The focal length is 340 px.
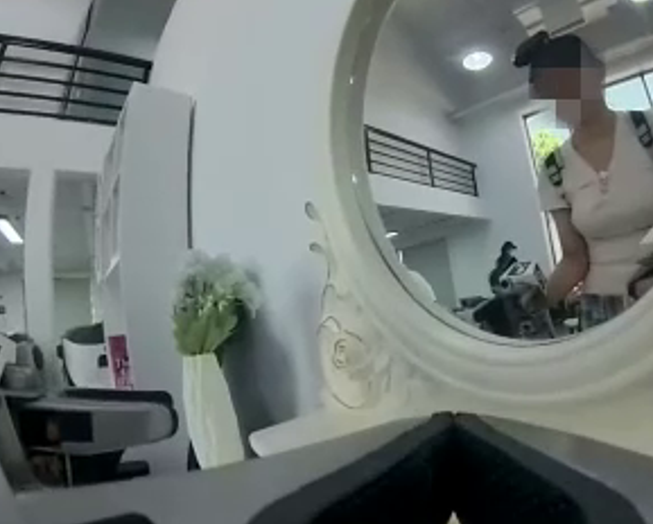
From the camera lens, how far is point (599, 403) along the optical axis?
20.2cm

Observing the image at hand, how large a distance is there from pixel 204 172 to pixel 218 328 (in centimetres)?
79.4

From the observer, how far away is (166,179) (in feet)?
4.33

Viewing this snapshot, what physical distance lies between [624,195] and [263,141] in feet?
2.38

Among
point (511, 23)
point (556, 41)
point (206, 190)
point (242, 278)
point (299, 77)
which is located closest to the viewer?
point (556, 41)

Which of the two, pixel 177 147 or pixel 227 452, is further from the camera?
pixel 177 147

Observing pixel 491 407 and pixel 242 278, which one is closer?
pixel 491 407

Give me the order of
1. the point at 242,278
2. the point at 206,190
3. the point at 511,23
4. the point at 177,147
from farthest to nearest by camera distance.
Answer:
the point at 177,147 → the point at 206,190 → the point at 242,278 → the point at 511,23

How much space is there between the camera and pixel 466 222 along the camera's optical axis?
1.223 feet

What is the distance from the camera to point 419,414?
376 millimetres

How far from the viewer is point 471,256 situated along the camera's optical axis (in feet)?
1.20

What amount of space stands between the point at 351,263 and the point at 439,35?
1.101ft

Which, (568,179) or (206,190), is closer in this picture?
(568,179)

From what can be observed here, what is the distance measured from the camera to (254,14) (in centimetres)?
91.5

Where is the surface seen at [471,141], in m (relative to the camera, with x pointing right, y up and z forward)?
(0.165, 0.148, 0.368)

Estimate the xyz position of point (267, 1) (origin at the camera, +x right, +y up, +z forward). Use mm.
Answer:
(-208, 696, 841)

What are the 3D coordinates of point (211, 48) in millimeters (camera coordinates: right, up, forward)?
(-501, 816, 1282)

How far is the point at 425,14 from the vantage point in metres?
0.41

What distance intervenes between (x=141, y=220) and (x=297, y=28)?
0.89 meters

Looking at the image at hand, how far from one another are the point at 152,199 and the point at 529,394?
4.453ft

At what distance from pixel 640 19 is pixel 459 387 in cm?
41.6

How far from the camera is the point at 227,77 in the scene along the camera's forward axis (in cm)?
105.7

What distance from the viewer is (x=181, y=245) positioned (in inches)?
51.46
